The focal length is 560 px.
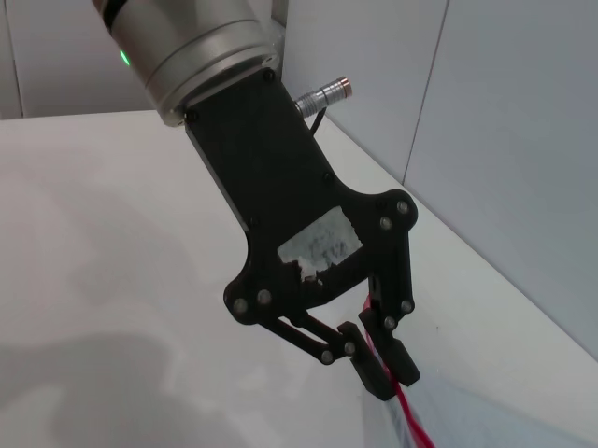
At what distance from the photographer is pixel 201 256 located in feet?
1.733

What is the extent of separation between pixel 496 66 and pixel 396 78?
15.8 centimetres

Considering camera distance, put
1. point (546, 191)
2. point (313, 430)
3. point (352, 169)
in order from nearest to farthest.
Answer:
point (313, 430)
point (546, 191)
point (352, 169)

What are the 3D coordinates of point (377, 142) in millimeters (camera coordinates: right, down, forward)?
(93, -107, 726)

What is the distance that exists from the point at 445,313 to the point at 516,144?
0.168 meters

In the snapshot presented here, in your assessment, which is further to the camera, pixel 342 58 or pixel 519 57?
pixel 342 58

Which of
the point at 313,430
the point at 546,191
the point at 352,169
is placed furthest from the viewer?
the point at 352,169

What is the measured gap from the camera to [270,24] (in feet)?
3.124

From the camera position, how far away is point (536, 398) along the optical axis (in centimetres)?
43.3

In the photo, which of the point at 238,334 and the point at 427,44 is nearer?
the point at 238,334

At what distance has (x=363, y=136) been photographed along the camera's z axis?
2.478ft

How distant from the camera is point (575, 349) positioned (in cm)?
48.5

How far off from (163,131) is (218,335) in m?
0.373

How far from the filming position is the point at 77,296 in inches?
18.34

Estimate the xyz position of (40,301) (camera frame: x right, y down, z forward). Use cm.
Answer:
(-21.1, 6.1, 45.6)

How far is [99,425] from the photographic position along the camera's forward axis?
0.371m

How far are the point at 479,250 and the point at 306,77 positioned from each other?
0.431 meters

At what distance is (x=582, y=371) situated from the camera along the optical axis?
0.464 metres

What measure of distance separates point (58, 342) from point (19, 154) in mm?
307

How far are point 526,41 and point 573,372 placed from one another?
11.08 inches

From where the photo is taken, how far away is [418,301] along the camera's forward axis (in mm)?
510

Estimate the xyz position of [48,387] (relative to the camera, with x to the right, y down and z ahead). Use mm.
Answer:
(-176, 111, 390)

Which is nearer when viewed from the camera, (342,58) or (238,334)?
(238,334)
